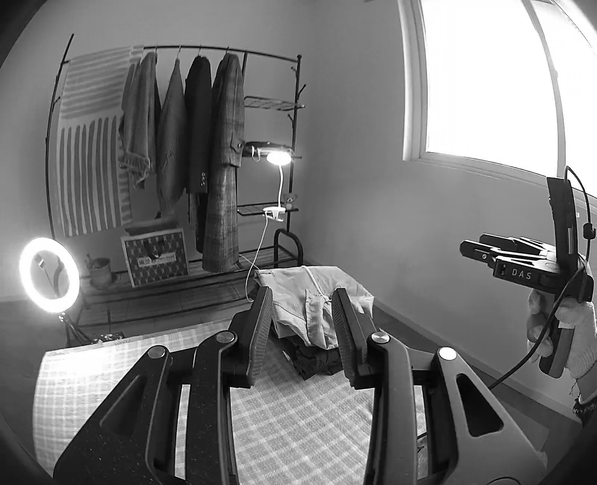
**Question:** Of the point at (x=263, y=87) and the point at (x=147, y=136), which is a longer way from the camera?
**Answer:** point at (x=263, y=87)

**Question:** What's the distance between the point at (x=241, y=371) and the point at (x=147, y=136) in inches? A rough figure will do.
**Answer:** 35

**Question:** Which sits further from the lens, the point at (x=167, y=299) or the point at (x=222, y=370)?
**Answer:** point at (x=167, y=299)

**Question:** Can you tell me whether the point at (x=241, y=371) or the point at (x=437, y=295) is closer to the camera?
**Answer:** point at (x=241, y=371)

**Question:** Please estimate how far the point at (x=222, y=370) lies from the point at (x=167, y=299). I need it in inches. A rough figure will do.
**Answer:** 57

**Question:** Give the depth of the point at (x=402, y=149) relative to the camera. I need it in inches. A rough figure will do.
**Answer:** 43

